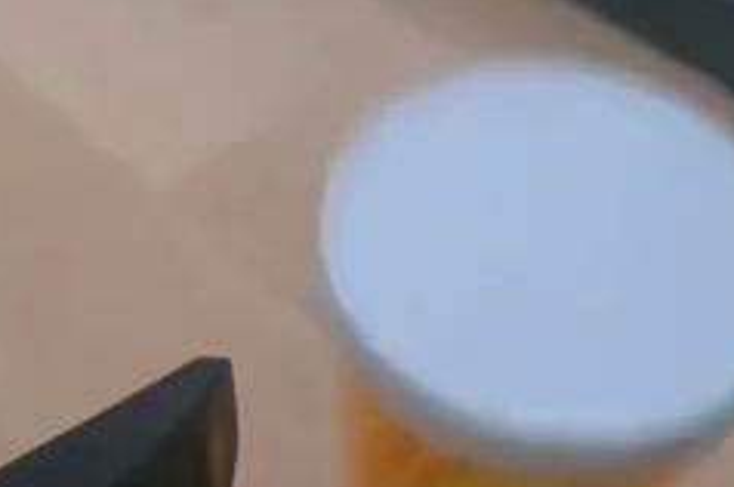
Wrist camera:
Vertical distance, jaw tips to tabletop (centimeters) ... 3.8
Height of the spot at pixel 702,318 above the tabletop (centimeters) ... 6.6
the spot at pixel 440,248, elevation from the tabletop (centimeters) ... 6.5
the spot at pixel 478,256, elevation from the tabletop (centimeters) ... 6.6
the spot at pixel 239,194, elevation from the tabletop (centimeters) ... 0.0
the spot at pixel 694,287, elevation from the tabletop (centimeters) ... 6.6
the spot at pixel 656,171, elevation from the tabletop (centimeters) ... 6.6
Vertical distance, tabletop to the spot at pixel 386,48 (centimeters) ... 0.0
